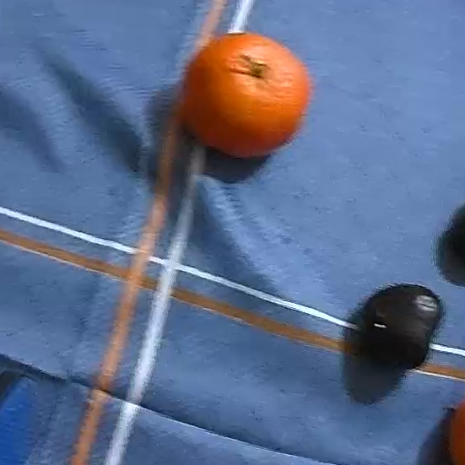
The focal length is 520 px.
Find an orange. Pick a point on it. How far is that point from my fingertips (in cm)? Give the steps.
Where the fingertips would meet: at (249, 356), depth ≈ 13.1 cm
Orange: at (244, 88), depth ≈ 14.6 cm
Forward = object depth - fingertip depth = 14.6 - 13.1 = 1.5 cm
Right of the fingertips ≈ -0.1 cm
Down from the fingertips ≈ -7.3 cm
Straight-line distance = sqrt(forward^2 + right^2 + down^2) = sqrt(1.5^2 + (-0.1)^2 + (-7.3)^2) = 7.5 cm
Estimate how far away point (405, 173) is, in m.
0.18
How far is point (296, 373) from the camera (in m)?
0.15
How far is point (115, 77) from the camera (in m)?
0.17
